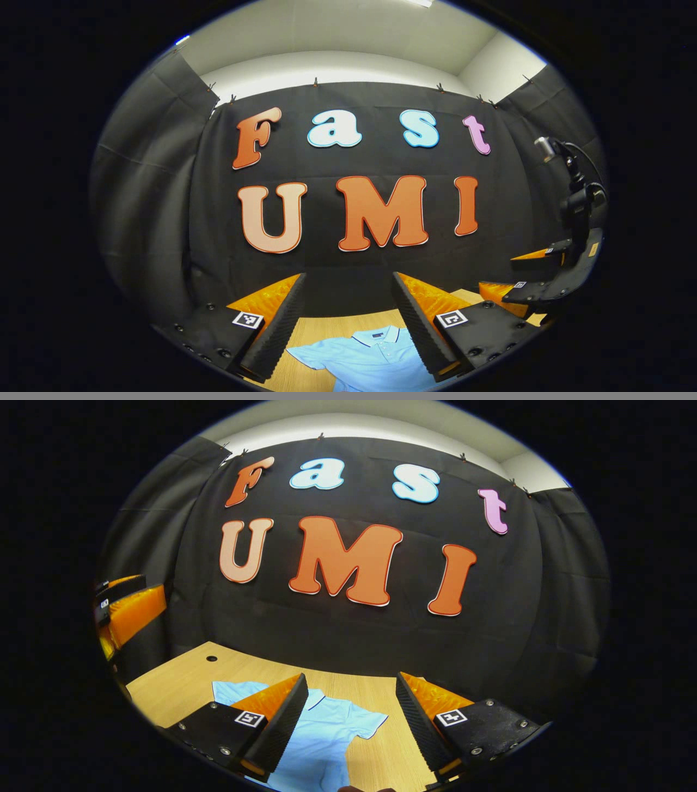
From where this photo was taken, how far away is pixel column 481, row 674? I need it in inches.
21.1
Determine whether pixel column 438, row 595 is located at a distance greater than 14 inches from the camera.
Yes.
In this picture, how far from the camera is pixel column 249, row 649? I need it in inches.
25.9
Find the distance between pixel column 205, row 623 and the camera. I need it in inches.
24.8
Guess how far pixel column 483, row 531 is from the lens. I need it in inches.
21.3
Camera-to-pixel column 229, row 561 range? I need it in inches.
23.6
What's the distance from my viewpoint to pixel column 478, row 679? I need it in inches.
21.2
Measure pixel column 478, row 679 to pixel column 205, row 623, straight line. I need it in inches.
51.7
